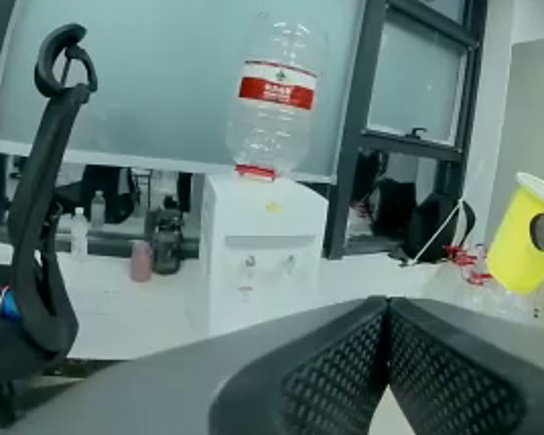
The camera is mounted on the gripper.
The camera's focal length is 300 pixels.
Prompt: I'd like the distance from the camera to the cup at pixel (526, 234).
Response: The depth of the cup at pixel (526, 234) is 15.7 cm.

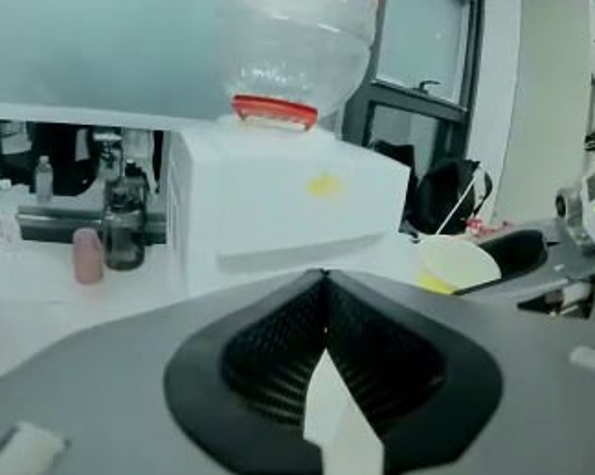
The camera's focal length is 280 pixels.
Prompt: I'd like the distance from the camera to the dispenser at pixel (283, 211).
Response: The depth of the dispenser at pixel (283, 211) is 28.5 cm.

